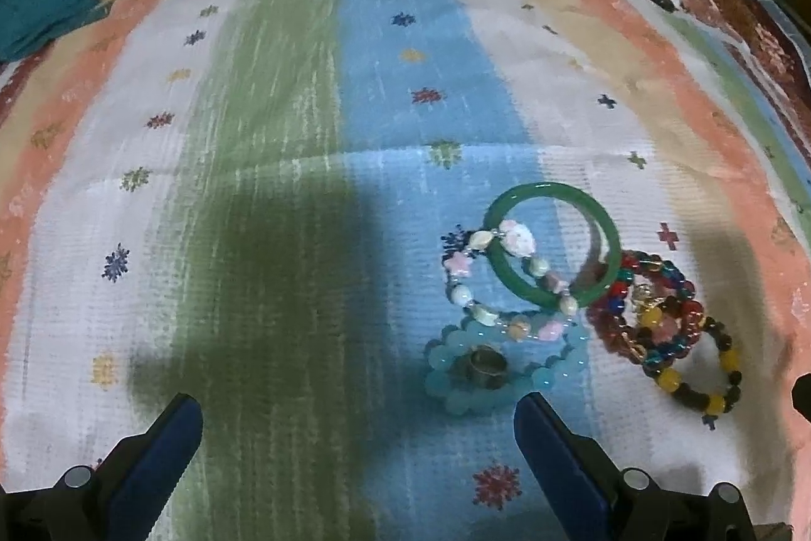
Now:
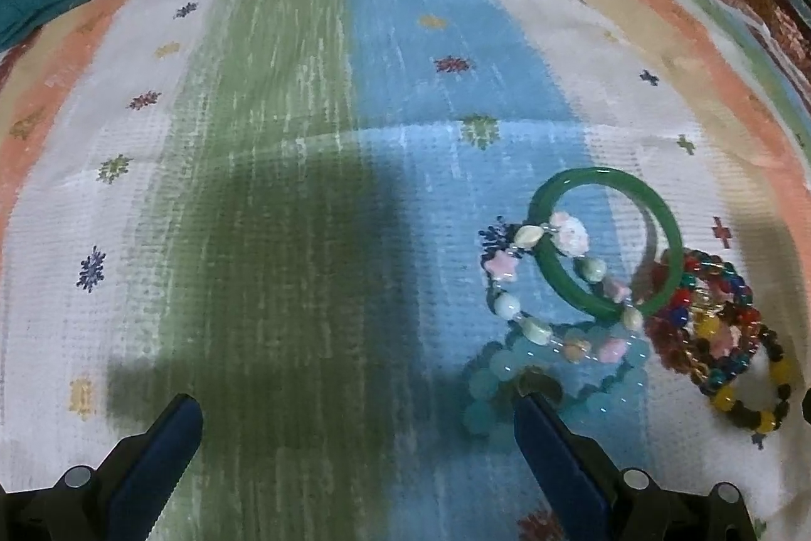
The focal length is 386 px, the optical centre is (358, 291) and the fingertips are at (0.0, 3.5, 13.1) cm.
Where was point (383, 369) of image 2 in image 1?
[359, 344]
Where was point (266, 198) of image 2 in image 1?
[266, 207]
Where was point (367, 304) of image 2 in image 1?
[347, 293]
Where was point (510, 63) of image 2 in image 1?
[478, 93]
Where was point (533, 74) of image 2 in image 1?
[497, 103]
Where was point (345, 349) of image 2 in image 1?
[328, 328]
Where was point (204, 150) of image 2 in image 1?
[213, 166]
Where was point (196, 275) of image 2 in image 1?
[208, 269]
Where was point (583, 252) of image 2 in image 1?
[529, 253]
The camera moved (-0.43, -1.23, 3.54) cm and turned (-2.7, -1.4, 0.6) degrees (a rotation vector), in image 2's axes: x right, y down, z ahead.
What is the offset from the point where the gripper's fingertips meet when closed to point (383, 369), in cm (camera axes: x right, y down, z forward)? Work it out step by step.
Same point in image 1: (359, 344)
Lens distortion: small
Without the rotation = (359, 344) rotated by (2.7, 1.4, -0.6) degrees = (369, 326)
Shift in y = 326 - 369 = -43 px
Pixels from centre = 326 - 291 = 35 px
Depth = (focal length * move down - pixels from centre * move ahead) / shift = (386 * (-1.23) - 35 * 3.54) / (-43) = (-474.78 - 123.9) / (-43) = -598.68 / (-43) = 13.9 cm
Right of the camera = (x - centre x) * depth / focal length = (383 - 358) * 13.9 / 386 = 0.9 cm
Down from the camera = (y - centre y) * depth / focal length = (369 - 291) * 13.9 / 386 = 2.8 cm
Offset = (right, down, depth) - fingertips = (0.9, 2.8, 13.9) - (0.0, 3.5, 13.1) = (0.9, -0.7, 0.8) cm
Between the fingers? maybe
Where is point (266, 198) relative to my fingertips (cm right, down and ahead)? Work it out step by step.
Same point in image 1: (266, 207)
Lens distortion: small
Without the rotation = (266, 207) rotated by (2.7, 1.4, -0.6) degrees = (274, 189)
Shift in y = 189 - 198 = -9 px, too small to triangulate
Estimated depth: about 16.2 cm
Right of the camera: about -4.0 cm
Down from the camera: about -4.1 cm
Offset = (right, down, depth) - fingertips = (-4.0, -4.1, 16.2) - (0.0, 3.5, 13.1) = (-4.0, -7.6, 3.1) cm
Between the fingers? no
